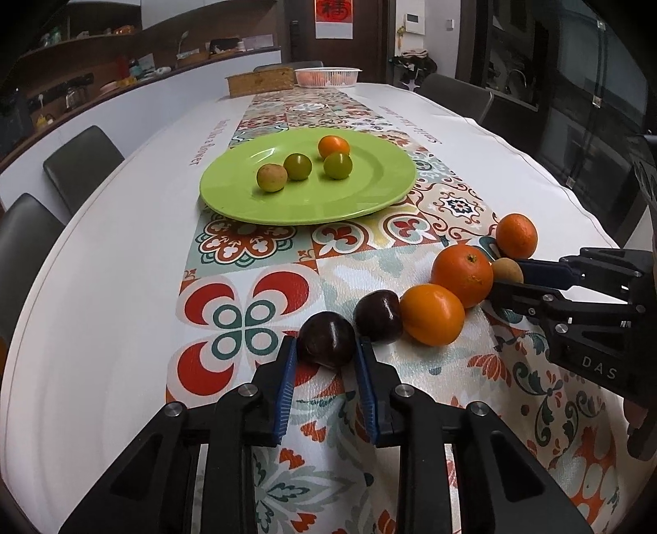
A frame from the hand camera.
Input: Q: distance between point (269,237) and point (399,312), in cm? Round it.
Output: Approximately 11 centimeters.
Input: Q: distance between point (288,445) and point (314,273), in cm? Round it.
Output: Approximately 11 centimeters.
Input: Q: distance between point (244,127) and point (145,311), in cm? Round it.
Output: Approximately 41 centimeters.
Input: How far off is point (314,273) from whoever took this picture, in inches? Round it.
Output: Approximately 6 inches.
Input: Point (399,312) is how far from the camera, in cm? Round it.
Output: Approximately 12 centimeters.
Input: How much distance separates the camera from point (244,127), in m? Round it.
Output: Approximately 0.41 meters.
